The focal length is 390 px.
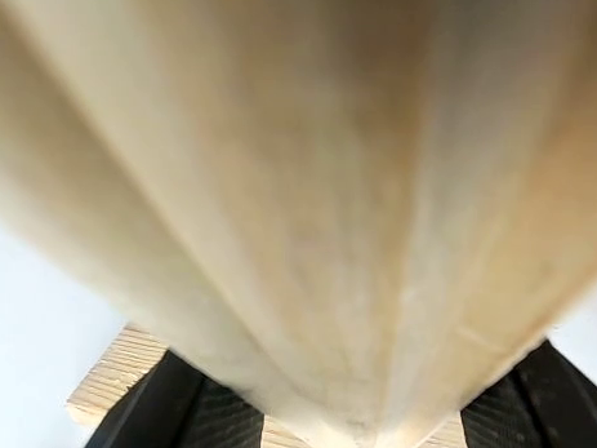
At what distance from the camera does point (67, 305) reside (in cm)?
33.1

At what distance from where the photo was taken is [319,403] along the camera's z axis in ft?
0.202

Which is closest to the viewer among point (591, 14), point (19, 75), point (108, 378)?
point (591, 14)

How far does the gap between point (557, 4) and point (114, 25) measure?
57mm

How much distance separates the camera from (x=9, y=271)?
0.368 metres

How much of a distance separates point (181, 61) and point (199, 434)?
0.051m

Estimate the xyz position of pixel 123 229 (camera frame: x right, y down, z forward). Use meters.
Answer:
(-0.028, 0.001, 0.068)

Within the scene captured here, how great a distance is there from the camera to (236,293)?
0.178 ft

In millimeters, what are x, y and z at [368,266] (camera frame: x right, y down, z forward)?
(9, 6, 50)

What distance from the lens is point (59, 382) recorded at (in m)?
0.281

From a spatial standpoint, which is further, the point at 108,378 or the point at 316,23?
the point at 108,378

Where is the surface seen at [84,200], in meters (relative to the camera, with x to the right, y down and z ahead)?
(-0.038, -0.004, 0.077)

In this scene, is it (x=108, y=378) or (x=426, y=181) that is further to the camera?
(x=108, y=378)

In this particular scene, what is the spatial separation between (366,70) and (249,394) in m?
0.051

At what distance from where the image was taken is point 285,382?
0.060 meters

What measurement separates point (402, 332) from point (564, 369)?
1.08 inches

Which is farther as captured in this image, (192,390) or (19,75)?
(19,75)

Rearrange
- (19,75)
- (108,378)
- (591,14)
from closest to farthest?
(591,14) → (19,75) → (108,378)

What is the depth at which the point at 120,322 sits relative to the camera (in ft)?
1.022

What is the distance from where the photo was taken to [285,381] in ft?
0.195

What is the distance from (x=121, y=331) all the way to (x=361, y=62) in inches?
10.91

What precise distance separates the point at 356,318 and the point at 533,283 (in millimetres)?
24

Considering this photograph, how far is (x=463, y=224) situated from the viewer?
0.047 meters
